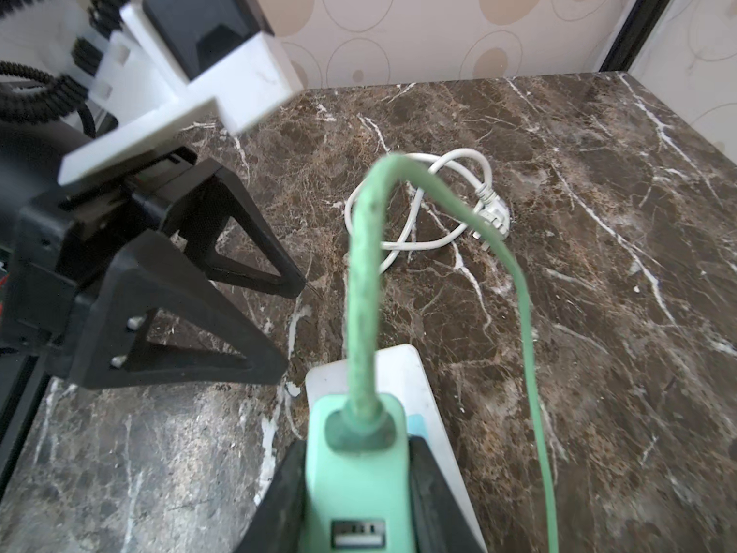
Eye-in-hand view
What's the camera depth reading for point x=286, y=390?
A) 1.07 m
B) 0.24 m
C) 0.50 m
B
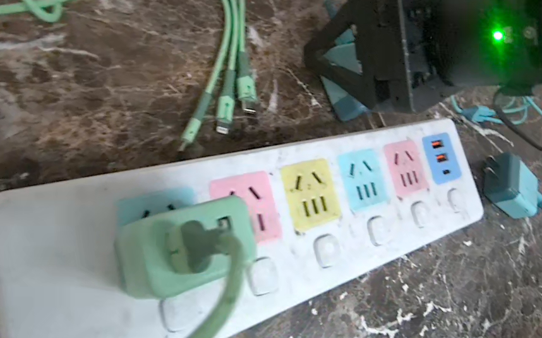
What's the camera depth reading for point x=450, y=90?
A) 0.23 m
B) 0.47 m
A
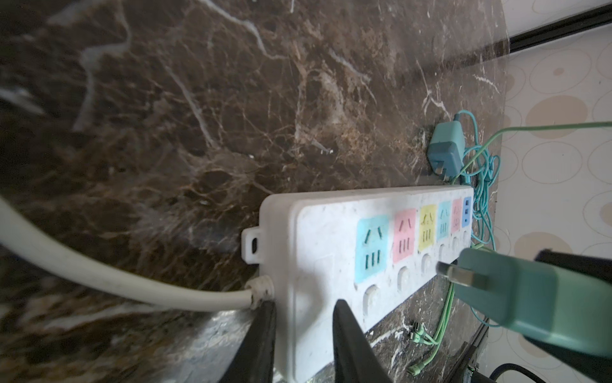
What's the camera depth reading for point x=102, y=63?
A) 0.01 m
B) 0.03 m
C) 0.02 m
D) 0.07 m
D
